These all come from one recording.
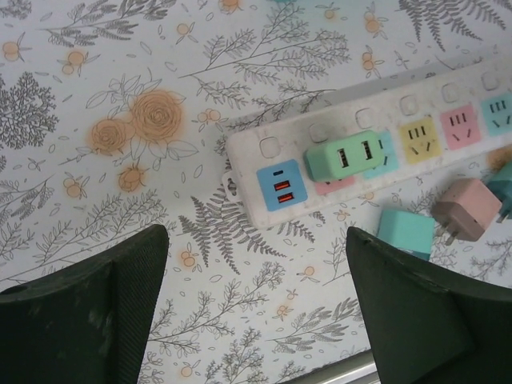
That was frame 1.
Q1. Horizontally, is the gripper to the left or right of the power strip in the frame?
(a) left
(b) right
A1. (a) left

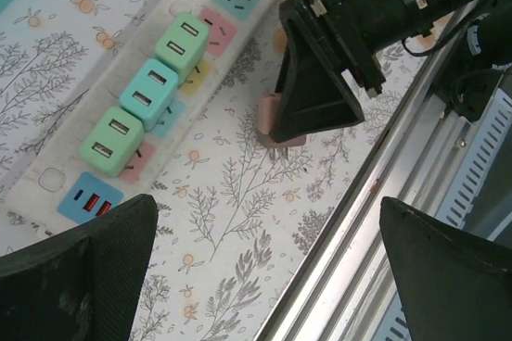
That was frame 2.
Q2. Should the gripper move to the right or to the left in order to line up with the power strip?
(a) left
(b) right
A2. (a) left

